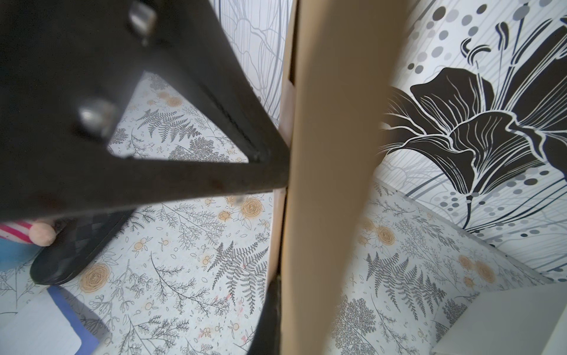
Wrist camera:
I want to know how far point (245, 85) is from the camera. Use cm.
about 6.5 centimetres
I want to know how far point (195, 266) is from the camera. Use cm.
about 33.7 centimetres
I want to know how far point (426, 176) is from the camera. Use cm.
about 45.9 centimetres
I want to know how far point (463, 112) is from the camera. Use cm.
about 35.6 centimetres
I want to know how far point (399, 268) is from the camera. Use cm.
about 39.0 centimetres
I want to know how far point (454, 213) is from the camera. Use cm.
about 47.5 centimetres
